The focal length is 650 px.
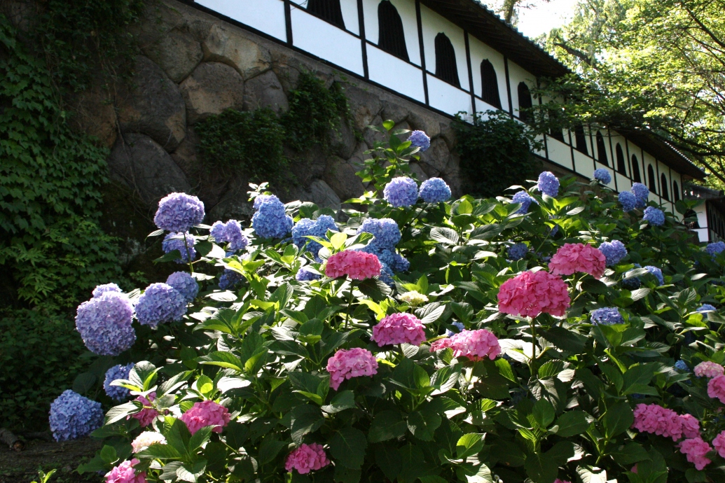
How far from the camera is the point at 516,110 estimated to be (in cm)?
1493

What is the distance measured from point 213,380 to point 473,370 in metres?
0.86

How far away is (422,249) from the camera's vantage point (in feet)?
10.8

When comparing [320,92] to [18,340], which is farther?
[320,92]

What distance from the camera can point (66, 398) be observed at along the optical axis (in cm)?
245

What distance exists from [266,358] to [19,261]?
4409 mm

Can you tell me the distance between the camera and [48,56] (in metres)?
6.08

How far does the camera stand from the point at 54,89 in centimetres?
608

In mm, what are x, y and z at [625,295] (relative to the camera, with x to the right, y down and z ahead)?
(1111, 226, 2744)

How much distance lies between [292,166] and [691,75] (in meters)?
11.1

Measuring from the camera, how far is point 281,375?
198 centimetres

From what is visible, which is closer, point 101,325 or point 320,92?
point 101,325

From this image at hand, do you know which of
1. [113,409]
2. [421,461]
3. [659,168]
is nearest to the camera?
[421,461]

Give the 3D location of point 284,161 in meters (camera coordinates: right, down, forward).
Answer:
(-0.95, -0.97, 7.86)

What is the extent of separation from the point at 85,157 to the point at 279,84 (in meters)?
2.97

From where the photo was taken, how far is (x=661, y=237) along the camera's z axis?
14.6 ft

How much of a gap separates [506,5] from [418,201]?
23022mm

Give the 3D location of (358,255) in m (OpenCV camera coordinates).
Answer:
(-0.01, 0.04, 2.08)

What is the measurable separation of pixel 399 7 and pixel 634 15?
6.08m

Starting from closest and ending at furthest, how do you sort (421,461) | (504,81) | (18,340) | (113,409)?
1. (421,461)
2. (113,409)
3. (18,340)
4. (504,81)

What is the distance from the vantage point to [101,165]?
6270 mm

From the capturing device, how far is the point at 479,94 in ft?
43.8

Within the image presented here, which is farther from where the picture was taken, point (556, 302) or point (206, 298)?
point (206, 298)
